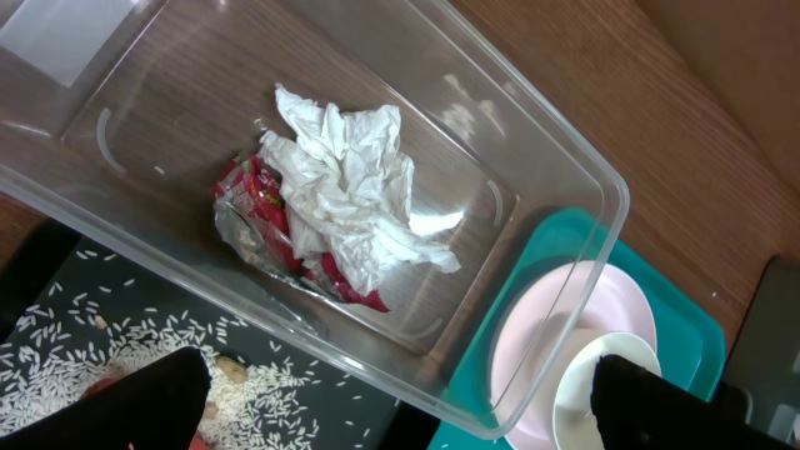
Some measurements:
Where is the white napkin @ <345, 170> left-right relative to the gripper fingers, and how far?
Left by 4 centimeters.
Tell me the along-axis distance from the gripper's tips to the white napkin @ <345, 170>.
Around 18 centimeters.
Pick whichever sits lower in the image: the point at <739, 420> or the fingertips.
The point at <739, 420>.
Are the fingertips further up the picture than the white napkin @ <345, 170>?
No.
